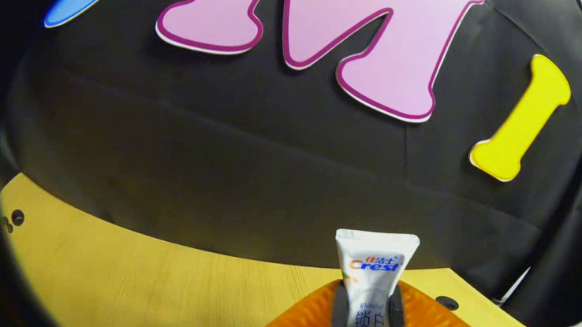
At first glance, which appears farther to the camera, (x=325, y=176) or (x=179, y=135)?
(x=325, y=176)

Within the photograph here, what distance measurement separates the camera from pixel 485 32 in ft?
0.802

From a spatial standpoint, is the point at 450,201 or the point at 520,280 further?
the point at 520,280

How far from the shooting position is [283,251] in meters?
0.395

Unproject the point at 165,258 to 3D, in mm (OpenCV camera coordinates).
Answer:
(-214, 158, 343)

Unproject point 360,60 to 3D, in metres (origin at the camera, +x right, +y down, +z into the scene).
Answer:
(0.071, -0.136, 0.261)

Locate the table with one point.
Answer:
[128, 277]

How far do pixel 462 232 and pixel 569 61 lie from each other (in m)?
0.538

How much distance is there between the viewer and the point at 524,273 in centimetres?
43.8

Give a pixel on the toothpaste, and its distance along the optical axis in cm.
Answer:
[373,292], 11.2 cm

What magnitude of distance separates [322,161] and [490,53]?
1.038 ft

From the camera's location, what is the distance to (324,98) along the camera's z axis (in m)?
0.282

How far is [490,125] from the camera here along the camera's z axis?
313mm

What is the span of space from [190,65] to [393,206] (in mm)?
359

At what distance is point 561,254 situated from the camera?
35.5 cm

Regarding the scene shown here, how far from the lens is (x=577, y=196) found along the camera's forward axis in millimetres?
359

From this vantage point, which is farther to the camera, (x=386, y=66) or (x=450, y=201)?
(x=450, y=201)

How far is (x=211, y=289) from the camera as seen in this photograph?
31.4 centimetres

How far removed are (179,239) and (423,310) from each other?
0.380 m
